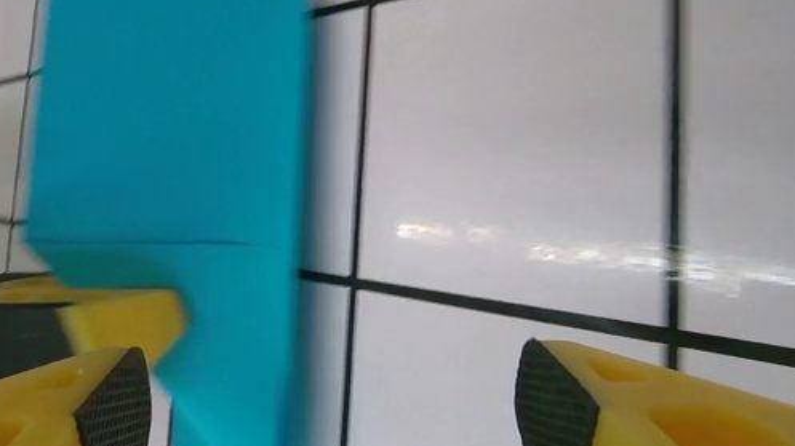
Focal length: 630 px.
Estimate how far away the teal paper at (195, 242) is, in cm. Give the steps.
True size: about 9.7 cm
Edges: (28, 231), (299, 250)
Apparent size = sqrt((299 - 28)^2 + (250 - 231)^2) = 272 px
Depth = focal length * true size / apparent size = 630 * 9.7 / 272 = 22.5 cm
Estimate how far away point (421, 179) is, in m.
0.204
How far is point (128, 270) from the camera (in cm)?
22.2
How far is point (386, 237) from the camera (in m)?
0.211
